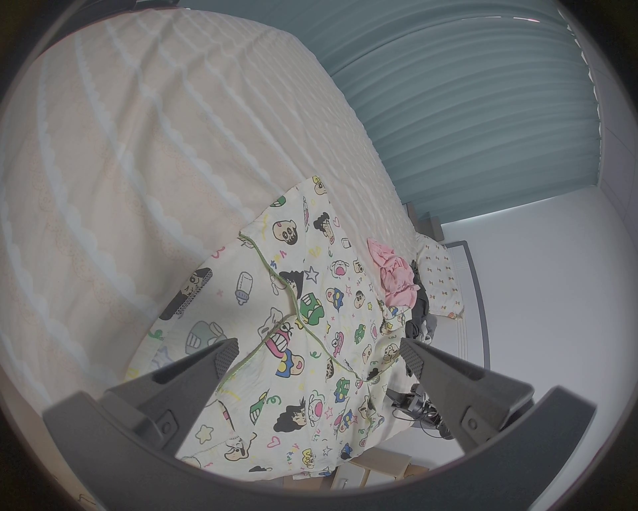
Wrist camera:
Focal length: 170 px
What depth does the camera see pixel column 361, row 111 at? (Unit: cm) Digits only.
98.8
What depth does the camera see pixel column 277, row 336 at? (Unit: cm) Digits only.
20.2
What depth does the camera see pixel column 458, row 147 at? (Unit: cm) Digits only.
95.0
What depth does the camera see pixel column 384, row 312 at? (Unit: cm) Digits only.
45.7
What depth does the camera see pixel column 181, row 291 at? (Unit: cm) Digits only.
13.4
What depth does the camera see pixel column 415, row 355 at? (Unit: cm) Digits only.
7.5
